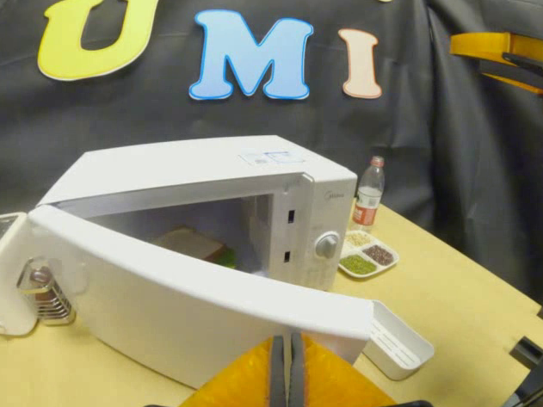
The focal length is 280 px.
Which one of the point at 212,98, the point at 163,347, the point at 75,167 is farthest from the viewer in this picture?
the point at 212,98

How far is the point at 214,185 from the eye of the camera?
1.170ft

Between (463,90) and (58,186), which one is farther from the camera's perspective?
(463,90)

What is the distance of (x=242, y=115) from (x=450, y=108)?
0.820 meters

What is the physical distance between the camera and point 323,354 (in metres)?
0.109

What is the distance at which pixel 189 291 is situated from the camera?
0.487ft

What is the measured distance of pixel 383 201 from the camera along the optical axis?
102.0 centimetres

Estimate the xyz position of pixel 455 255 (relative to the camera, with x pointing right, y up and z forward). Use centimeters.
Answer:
(53.9, -16.9, 66.4)

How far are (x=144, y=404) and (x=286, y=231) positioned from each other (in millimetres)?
392

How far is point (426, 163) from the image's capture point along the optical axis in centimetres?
100.9

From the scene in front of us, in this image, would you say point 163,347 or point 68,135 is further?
point 68,135

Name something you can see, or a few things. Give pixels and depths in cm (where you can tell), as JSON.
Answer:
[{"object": "white microwave", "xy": [214, 175], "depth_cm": 36.2}, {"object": "bottle", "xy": [368, 197], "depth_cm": 68.9}, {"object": "wooden table", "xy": [471, 313], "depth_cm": 44.9}, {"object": "metal rack", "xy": [46, 297]}, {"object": "white rectangular tray", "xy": [403, 343], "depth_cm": 38.1}, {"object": "sandwich", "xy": [197, 244], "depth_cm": 54.2}]

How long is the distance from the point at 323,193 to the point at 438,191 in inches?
35.18

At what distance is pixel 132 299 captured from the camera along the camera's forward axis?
0.590ft

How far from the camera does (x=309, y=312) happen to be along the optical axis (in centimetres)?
13.7

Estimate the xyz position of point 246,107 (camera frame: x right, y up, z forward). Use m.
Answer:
(-0.073, 0.316, 0.749)

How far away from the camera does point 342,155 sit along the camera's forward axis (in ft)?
3.052

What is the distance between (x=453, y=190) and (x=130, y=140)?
3.803 ft
